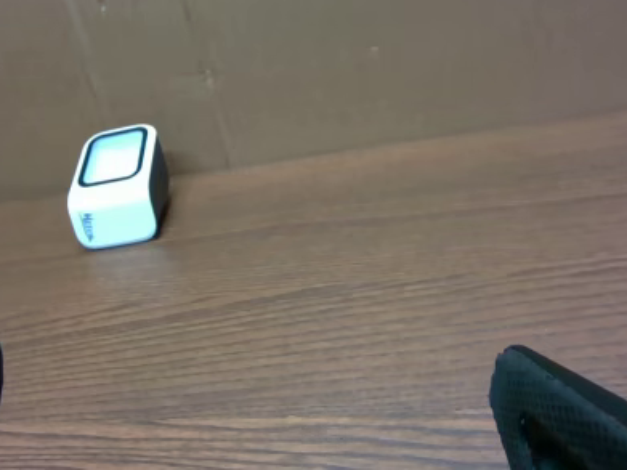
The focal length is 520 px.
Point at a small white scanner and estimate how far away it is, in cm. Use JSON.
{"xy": [119, 182], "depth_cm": 53.0}
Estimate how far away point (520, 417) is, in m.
0.085
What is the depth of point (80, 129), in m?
0.681
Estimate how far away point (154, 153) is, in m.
0.561
